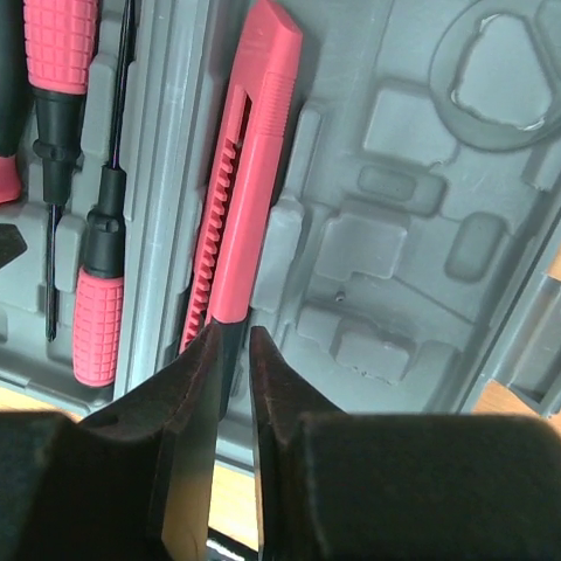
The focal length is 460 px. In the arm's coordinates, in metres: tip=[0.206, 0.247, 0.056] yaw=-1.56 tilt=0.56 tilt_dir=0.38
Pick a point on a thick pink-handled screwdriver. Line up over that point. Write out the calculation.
Thick pink-handled screwdriver: pixel (60, 26)
Spot straight below the gripper: (251, 309)
Error right in the picture ≈ -0.061 m
Error up in the picture ≈ 0.096 m
Picture right, in the arm's axes = (cos(yaw), sin(yaw)) = (cos(-1.56), sin(-1.56)) = (0.011, -1.000)
Picture up, in the arm's axes = (-sin(yaw), cos(yaw)) = (1.000, 0.011)
Move = error right · picture right + error up · picture up = -0.061 · (0.011, -1.000) + 0.096 · (1.000, 0.011) = (0.095, 0.062) m
Target = tip + move = (0.206, 0.247) + (0.095, 0.062) = (0.301, 0.309) m
Length of the move = √(0.095² + 0.062²) = 0.113 m
Lined up to begin with (within 0.02 m)? 0.113 ≥ 0.02, so no
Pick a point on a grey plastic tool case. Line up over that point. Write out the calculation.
Grey plastic tool case: pixel (454, 127)
Spot straight below the gripper: (251, 309)
Error right in the picture ≈ 0.063 m
Error up in the picture ≈ 0.065 m
Picture right, in the arm's axes = (cos(yaw), sin(yaw)) = (cos(-1.56), sin(-1.56)) = (0.011, -1.000)
Picture up, in the arm's axes = (-sin(yaw), cos(yaw)) = (1.000, 0.011)
Move = error right · picture right + error up · picture up = 0.063 · (0.011, -1.000) + 0.065 · (1.000, 0.011) = (0.066, -0.062) m
Target = tip + move = (0.206, 0.247) + (0.066, -0.062) = (0.272, 0.185) m
Length of the move = √(0.066² + (-0.062)²) = 0.091 m
Lined up to begin with (within 0.02 m)? 0.091 ≥ 0.02, so no
